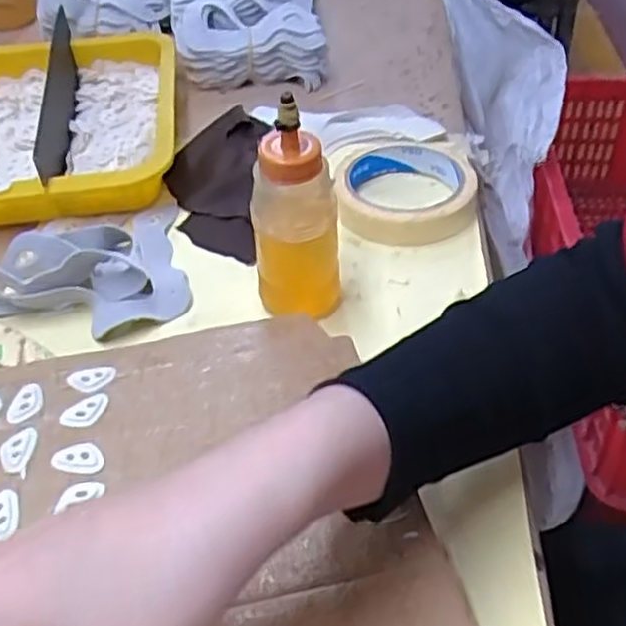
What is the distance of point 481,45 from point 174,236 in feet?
1.780

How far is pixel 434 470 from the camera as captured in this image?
326 millimetres

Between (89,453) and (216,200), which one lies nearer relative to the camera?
(89,453)

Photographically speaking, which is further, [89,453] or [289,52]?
[289,52]

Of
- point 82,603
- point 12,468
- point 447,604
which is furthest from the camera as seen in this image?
point 12,468

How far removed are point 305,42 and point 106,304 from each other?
13.14 inches

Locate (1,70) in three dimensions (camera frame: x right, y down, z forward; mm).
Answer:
(-286, -223, 688)

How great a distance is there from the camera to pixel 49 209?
53.4 centimetres

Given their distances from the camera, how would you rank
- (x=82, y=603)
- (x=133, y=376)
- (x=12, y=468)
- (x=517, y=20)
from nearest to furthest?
(x=82, y=603), (x=12, y=468), (x=133, y=376), (x=517, y=20)

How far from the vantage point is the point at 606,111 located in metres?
1.114

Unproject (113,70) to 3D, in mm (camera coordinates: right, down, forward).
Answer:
(-179, -218, 677)

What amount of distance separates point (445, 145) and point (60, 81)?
36.1 centimetres

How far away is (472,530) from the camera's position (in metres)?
0.378

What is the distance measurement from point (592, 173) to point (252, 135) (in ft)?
2.448

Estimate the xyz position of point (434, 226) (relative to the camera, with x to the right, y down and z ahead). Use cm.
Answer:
(8.1, -5.9, 52.2)

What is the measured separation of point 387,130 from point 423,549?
375mm

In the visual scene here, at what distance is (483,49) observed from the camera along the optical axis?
0.913 meters

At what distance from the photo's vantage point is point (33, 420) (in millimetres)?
390

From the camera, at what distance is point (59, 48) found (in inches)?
27.46

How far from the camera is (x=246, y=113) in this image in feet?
2.052

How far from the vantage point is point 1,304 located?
1.601ft

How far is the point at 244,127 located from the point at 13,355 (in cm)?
26.0

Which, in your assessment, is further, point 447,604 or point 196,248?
point 196,248
